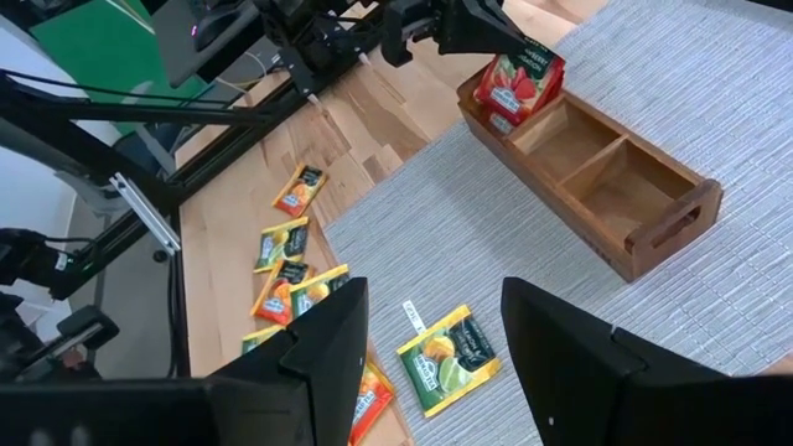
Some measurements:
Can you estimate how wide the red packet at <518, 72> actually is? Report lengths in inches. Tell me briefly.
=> The breadth of the red packet at <518, 72> is about 2.6 inches.
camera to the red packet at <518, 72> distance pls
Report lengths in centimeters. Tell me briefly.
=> From the lens, the red packet at <518, 72> is about 37.7 centimeters away.
